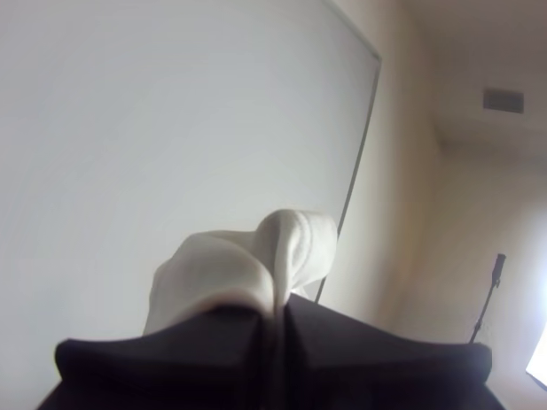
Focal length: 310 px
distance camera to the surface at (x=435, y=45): 1.41 meters.
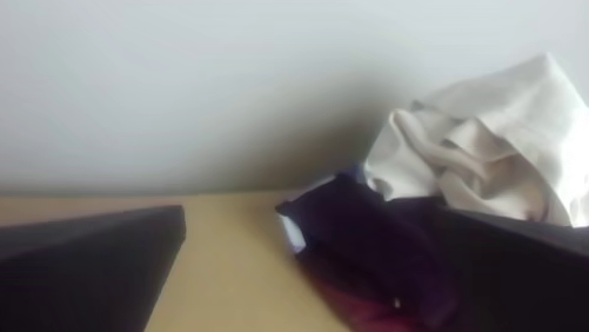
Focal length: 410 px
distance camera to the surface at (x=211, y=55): 0.57 meters.
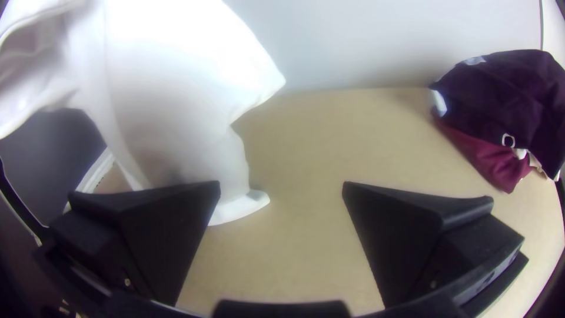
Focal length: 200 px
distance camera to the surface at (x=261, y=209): 0.27 meters.
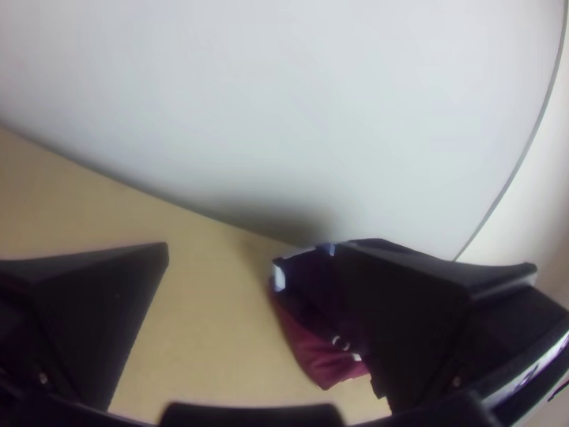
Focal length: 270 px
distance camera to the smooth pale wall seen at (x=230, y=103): 0.51 meters.
